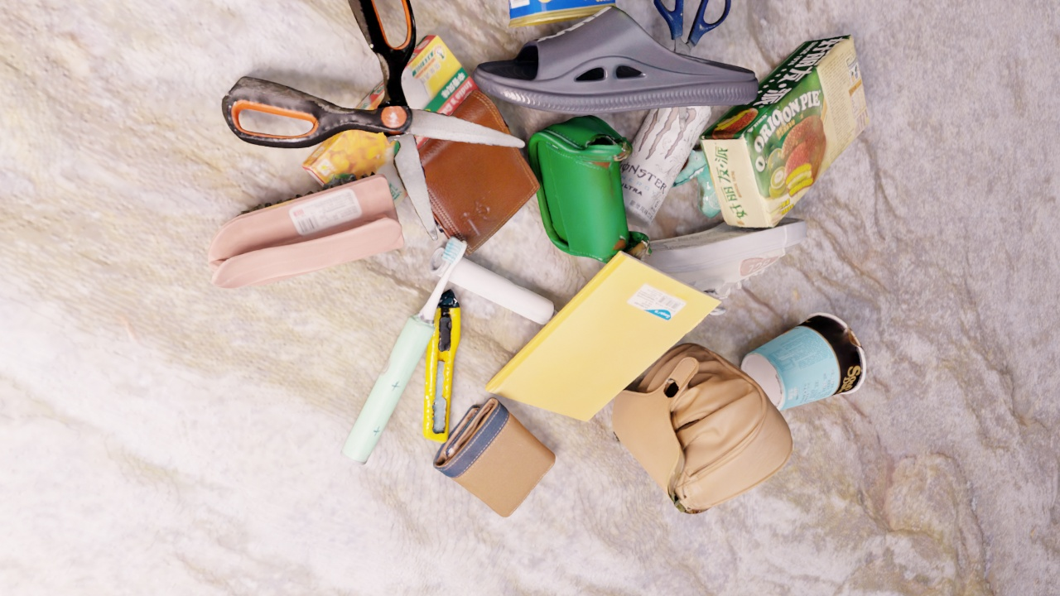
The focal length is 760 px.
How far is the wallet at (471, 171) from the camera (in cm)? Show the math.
Opposite edges: (522, 149), (441, 230)
Real size across the view ≈ 10.1 cm
Apparent size = √((522 − 441)² + (230 − 149)²) = 115 px
Distance = focal length × real size / apparent size = 760 × 10.1 / 115 = 66.7 cm
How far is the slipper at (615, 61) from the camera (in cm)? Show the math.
Opposite edges: (480, 88), (751, 70)
Real size across the view ≈ 23.8 cm
Apparent size = √((751 − 480)² + (88 − 70)²) = 272 px
Distance = focal length × real size / apparent size = 760 × 23.8 / 272 = 66.5 cm
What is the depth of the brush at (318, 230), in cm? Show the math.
Opposite edges: (209, 260), (396, 209)
Real size across the view ≈ 14.8 cm
Apparent size = √((396 − 209)² + (260 − 209)²) = 194 px
Distance = focal length × real size / apparent size = 760 × 14.8 / 194 = 58.0 cm
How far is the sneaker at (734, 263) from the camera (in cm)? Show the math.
Opposite edges: (647, 264), (806, 223)
Real size across the view ≈ 18.3 cm
Apparent size = √((806 − 647)² + (264 − 223)²) = 164 px
Distance = focal length × real size / apparent size = 760 × 18.3 / 164 = 84.8 cm
